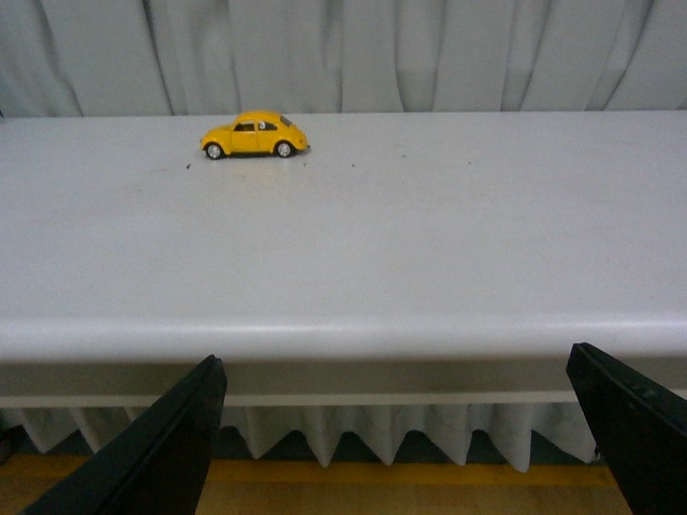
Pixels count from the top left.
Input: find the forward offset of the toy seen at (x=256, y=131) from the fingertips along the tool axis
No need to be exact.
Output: ~40 cm.
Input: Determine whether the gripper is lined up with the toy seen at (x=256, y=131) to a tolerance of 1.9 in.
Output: No.
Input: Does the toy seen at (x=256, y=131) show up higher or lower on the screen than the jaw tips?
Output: Higher.
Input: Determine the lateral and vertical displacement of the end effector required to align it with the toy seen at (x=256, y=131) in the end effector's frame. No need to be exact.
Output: Left 11 cm, then down 4 cm.
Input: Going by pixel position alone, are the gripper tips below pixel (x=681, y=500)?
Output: No.
